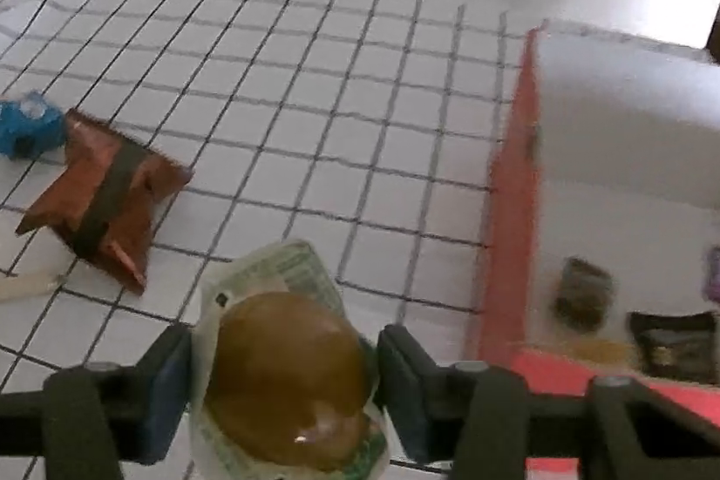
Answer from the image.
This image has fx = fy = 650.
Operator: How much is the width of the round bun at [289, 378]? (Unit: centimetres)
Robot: The width of the round bun at [289, 378] is 3.0 cm.
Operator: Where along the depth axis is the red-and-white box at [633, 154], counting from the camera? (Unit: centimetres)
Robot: In camera coordinates, the red-and-white box at [633, 154] has a depth of 36.7 cm.
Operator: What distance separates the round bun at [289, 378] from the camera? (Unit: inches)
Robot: The camera is separated from the round bun at [289, 378] by 4.5 in.
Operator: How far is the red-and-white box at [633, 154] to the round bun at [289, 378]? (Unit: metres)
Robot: The segment joining the red-and-white box at [633, 154] and the round bun at [289, 378] has a length of 0.336 m.
